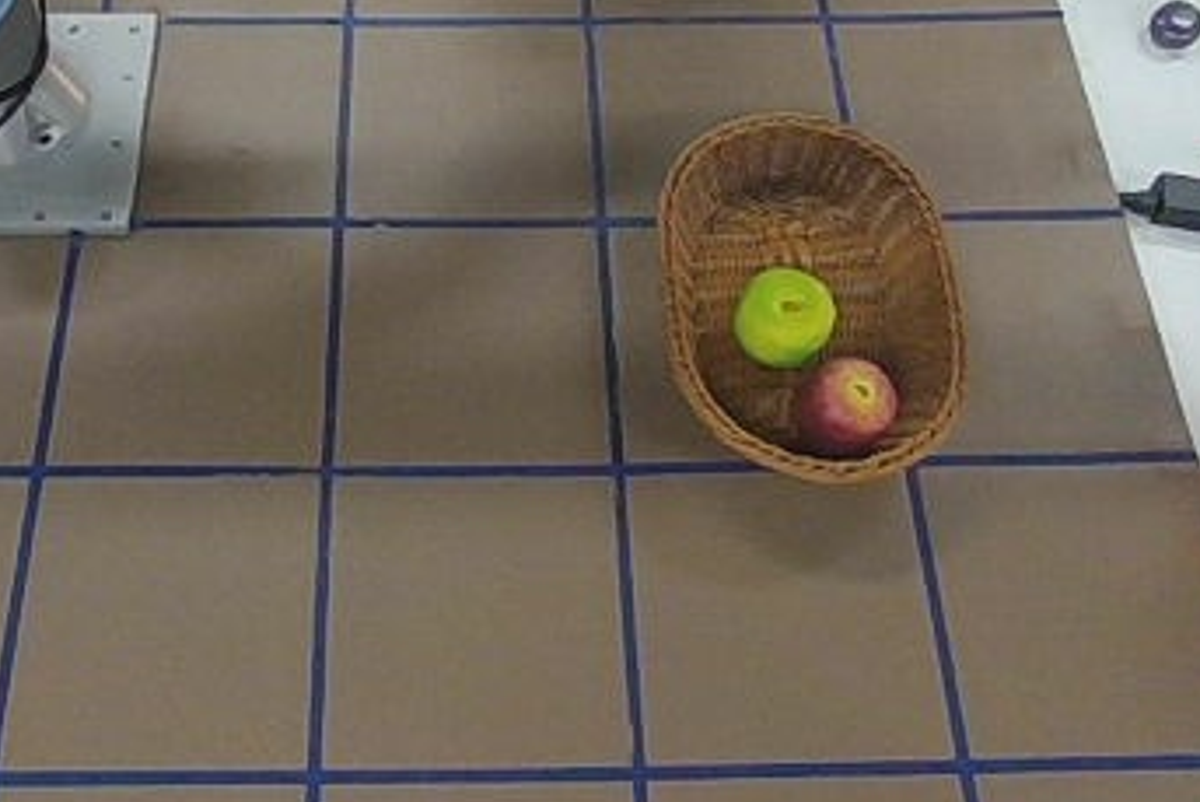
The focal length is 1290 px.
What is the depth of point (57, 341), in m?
1.12
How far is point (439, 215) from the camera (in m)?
1.19
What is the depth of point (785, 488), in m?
1.05
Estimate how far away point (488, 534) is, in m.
1.03
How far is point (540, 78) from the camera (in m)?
1.26
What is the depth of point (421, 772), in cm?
94.6
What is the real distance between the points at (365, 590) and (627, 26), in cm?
62.2
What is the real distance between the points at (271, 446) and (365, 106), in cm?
35.9
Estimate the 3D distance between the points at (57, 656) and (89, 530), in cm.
10.1
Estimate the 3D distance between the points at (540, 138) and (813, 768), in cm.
59.6
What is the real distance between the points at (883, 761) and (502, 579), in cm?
30.9
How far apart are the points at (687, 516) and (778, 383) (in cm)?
13.6
